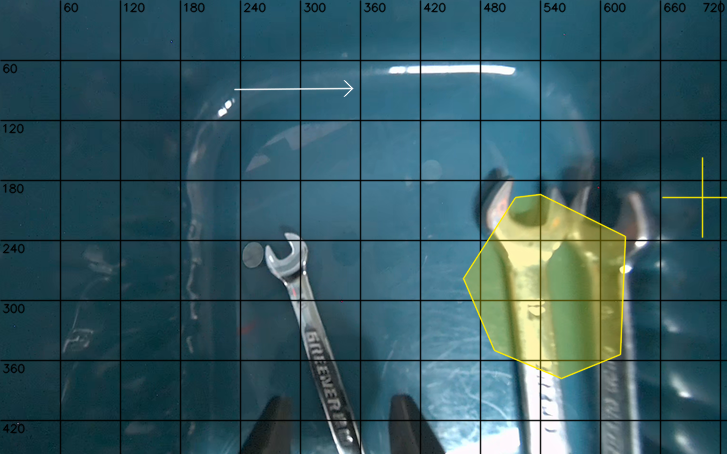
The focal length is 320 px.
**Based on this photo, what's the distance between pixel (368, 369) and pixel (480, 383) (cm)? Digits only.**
3.7

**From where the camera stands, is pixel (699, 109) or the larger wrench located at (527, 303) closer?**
pixel (699, 109)

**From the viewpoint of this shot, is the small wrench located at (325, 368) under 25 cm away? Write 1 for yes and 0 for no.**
1

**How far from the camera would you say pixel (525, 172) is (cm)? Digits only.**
11.1

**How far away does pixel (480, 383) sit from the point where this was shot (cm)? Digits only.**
10.8

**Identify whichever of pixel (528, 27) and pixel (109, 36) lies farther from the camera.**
pixel (528, 27)

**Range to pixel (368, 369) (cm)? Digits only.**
10.7

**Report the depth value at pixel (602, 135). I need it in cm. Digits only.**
10.4

